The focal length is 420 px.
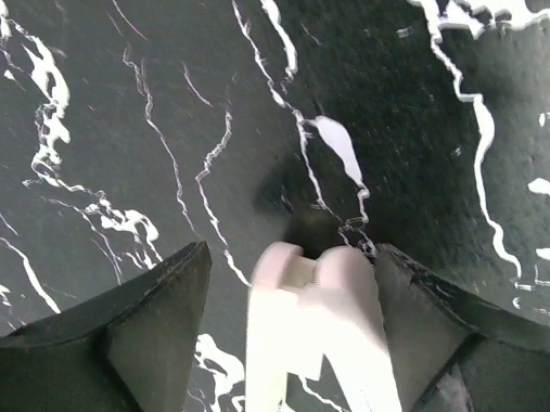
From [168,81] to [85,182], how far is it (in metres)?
0.07

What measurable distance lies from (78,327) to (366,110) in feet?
0.32

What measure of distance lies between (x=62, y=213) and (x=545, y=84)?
20.7 centimetres

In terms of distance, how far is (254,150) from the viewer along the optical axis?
0.15 m

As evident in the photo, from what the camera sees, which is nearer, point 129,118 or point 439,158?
point 439,158

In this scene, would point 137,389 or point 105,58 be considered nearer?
point 137,389

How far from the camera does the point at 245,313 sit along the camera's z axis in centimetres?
19.0

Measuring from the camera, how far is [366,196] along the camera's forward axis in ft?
0.47

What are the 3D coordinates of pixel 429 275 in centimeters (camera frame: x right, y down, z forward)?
(4.0, 1.8, 10.9)

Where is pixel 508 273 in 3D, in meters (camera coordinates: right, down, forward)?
(0.077, 0.022, 0.135)

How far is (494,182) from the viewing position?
0.12m

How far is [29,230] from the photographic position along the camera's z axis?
0.23 metres

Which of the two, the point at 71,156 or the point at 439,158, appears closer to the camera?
the point at 439,158

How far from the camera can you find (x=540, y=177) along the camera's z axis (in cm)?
11.9

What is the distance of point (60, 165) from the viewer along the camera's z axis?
0.20 metres

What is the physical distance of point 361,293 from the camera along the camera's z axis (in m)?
0.14

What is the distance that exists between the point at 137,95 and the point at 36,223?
4.10 inches

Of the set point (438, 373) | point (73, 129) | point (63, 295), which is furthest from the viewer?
point (63, 295)

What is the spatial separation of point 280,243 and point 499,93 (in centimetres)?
8.7

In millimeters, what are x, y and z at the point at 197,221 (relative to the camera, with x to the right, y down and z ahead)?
(-32, 7, 179)

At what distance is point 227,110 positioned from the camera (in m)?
0.15

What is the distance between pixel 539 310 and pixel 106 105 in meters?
0.18

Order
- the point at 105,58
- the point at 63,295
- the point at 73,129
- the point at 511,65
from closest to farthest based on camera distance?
the point at 511,65, the point at 105,58, the point at 73,129, the point at 63,295
